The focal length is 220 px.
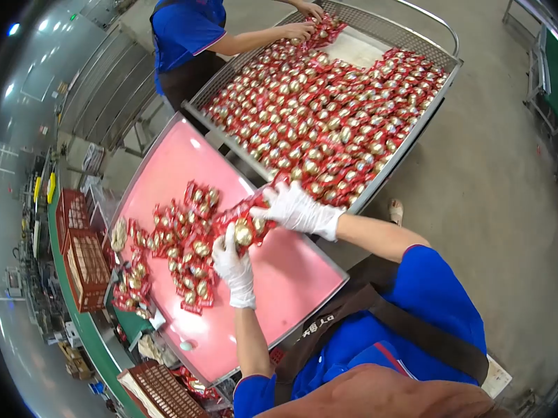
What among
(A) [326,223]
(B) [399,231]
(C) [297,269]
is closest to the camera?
(B) [399,231]

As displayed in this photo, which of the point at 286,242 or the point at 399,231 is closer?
the point at 399,231

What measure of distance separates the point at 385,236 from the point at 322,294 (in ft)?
1.124

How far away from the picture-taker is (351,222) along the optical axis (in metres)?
0.388

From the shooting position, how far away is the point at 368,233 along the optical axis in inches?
14.70

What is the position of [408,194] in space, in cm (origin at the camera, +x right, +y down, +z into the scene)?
(85.7, -9.9, 123.7)

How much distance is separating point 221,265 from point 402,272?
368mm

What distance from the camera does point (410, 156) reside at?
1.266m

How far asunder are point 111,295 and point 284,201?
46.63 inches

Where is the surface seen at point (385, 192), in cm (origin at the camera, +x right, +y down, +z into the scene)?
(69.0, -10.7, 127.1)

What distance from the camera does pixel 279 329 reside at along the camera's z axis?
649 mm

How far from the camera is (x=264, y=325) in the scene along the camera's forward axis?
0.664 metres

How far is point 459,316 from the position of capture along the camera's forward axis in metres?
0.145

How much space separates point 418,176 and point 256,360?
1.424 m

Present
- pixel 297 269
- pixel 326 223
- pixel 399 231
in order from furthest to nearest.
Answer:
1. pixel 297 269
2. pixel 326 223
3. pixel 399 231

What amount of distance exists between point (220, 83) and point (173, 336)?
47.86 inches

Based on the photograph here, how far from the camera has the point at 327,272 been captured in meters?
0.623

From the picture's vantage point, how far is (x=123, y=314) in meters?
0.982

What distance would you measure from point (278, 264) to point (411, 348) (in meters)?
0.521

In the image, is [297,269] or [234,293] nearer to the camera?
[234,293]

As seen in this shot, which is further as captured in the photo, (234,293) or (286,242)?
(286,242)

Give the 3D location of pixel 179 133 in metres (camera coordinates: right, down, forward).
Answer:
(-0.478, -0.359, 0.900)

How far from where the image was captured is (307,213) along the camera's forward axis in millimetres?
428
